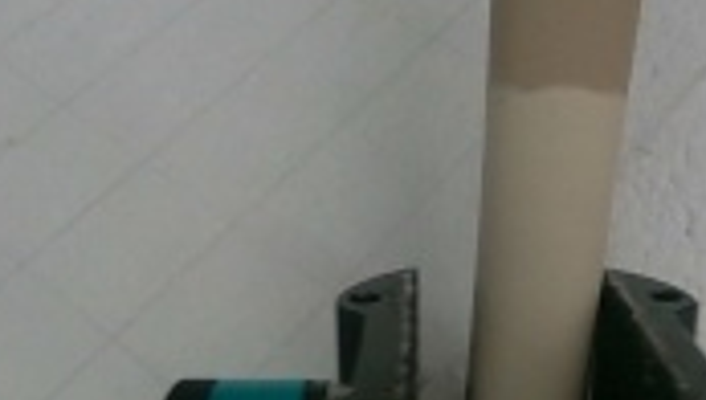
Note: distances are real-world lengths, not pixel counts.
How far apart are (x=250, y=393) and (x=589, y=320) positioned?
0.035m

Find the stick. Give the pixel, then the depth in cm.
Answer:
(552, 332), 8.6 cm

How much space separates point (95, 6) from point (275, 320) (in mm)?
74

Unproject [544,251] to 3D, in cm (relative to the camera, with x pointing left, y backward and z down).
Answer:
(-1.9, -8.6, 0.5)

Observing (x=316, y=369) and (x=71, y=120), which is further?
(x=71, y=120)

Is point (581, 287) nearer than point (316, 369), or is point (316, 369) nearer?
point (581, 287)

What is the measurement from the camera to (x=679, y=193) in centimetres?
12.8

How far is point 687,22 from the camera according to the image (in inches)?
5.85

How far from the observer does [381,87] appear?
146 mm

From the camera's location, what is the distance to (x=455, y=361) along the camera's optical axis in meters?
0.115

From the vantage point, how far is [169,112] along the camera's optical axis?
0.147 metres

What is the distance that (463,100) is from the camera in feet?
0.468

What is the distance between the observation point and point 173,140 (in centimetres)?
14.3

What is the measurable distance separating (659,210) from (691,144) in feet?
0.045

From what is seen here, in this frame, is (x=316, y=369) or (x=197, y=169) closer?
(x=316, y=369)

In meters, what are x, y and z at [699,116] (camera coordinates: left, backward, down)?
(-0.054, -0.136, -0.013)

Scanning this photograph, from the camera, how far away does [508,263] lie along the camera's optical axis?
87 millimetres

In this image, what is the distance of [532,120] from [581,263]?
0.015 metres
